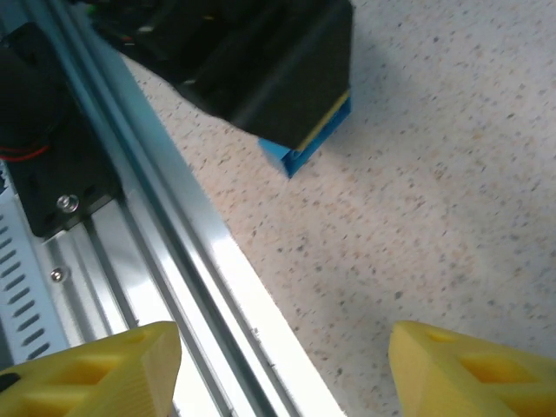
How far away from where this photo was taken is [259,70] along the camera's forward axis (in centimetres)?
11.3

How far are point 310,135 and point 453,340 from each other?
0.313ft

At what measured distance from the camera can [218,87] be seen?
108 mm

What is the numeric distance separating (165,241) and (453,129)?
20.3cm

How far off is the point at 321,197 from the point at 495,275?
4.24 inches

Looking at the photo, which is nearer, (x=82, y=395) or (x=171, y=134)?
(x=82, y=395)

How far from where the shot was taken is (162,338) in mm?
80

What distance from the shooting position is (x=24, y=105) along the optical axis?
23.3 cm

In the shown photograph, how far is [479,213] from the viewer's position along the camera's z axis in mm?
197

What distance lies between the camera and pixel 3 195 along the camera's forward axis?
10.56 inches

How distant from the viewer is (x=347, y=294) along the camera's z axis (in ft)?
0.65

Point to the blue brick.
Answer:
[314, 145]

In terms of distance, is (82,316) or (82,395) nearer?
(82,395)

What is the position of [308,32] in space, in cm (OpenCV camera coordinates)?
(1.0, -6.0, 11.4)

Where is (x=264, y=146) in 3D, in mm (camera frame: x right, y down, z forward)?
(-9, -39, 201)

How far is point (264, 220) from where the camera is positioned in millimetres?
221

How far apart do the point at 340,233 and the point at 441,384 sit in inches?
5.74

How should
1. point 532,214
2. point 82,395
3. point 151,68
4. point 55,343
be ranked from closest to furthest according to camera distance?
point 82,395
point 151,68
point 532,214
point 55,343
